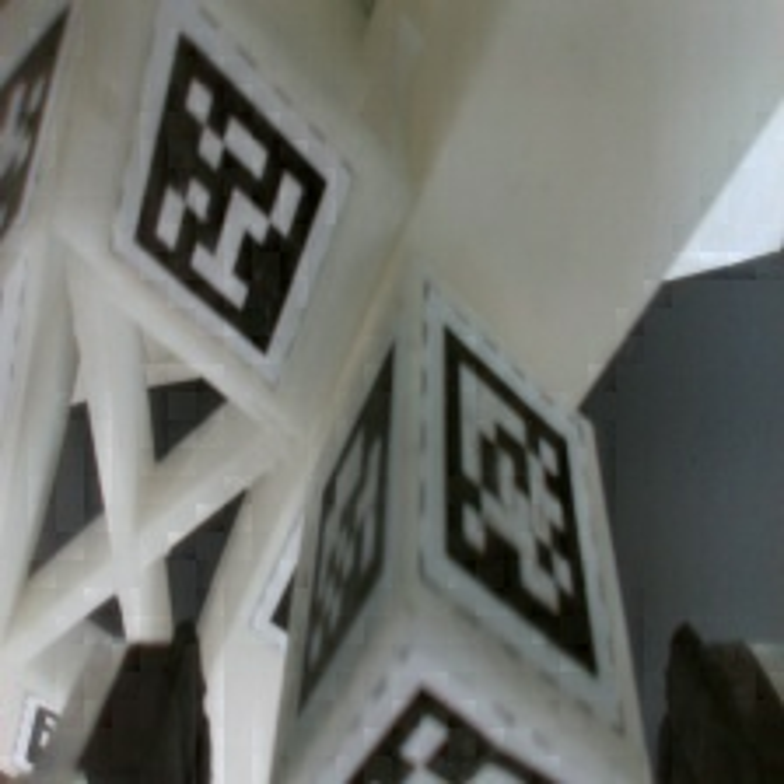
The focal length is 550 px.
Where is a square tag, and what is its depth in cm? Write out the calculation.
Position in the image: (232, 201)
Edge pixels: (132, 173), (337, 214)
Span in the image = √((337 - 132)² + (214 - 173)²) = 209 px
True span ≈ 2.8 cm
Depth = focal length · true span / span in the image = 550 · 2.8 / 209 = 7.4 cm
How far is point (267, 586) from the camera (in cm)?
10.5
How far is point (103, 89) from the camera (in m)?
0.070
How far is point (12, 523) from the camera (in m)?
0.109
